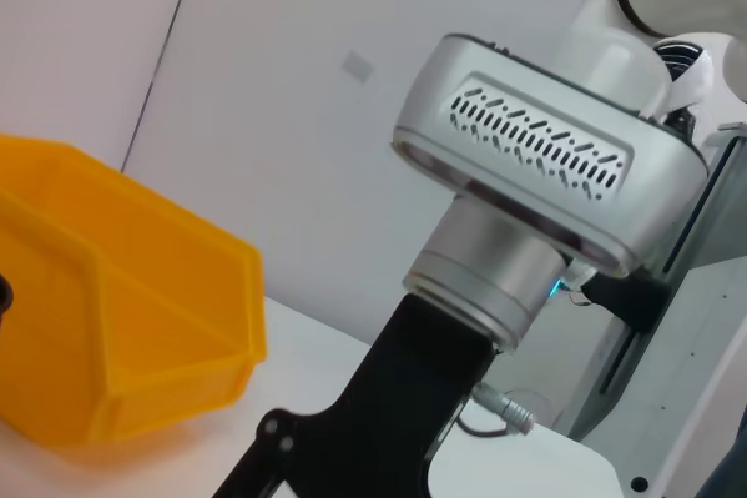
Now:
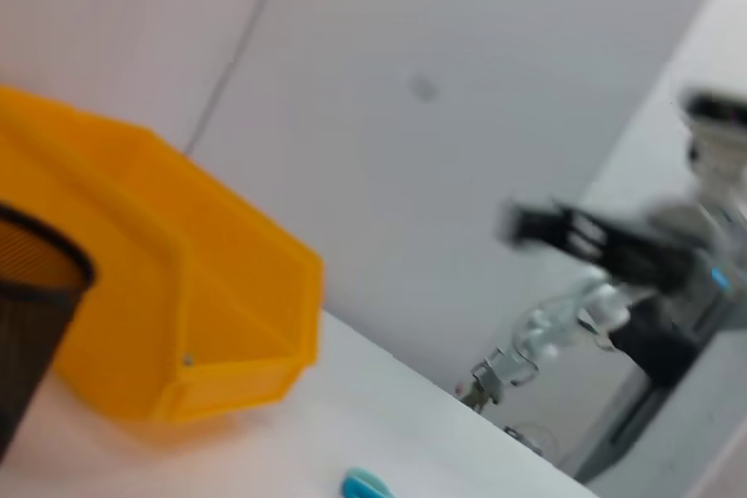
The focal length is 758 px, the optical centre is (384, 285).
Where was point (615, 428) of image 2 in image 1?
[601, 380]
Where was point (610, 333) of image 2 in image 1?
[582, 288]
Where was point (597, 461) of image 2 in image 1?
[590, 413]
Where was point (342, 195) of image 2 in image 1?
[281, 185]
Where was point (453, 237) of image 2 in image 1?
[401, 211]
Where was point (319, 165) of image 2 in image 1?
[253, 158]
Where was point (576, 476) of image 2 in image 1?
[571, 432]
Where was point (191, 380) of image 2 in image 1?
[126, 392]
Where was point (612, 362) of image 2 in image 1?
[590, 316]
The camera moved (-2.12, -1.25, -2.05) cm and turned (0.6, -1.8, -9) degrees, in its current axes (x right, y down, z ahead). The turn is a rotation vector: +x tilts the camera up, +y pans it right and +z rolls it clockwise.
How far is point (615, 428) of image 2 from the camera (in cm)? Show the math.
Match in image 1: (601, 380)
Lens distortion: small
Without the rotation = (601, 380) rotated by (-0.6, 1.8, 9) degrees = (609, 424)
Shift in x = 609 - 615 = -6 px, too small to triangulate
Depth by eye ≈ 204.7 cm
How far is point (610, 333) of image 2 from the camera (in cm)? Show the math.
Match in image 1: (582, 288)
Lens distortion: small
Without the rotation = (582, 288) rotated by (-0.6, 1.8, 9) degrees = (604, 329)
Shift in x = 604 - 610 = -6 px, too small to triangulate
Depth by eye ≈ 196.5 cm
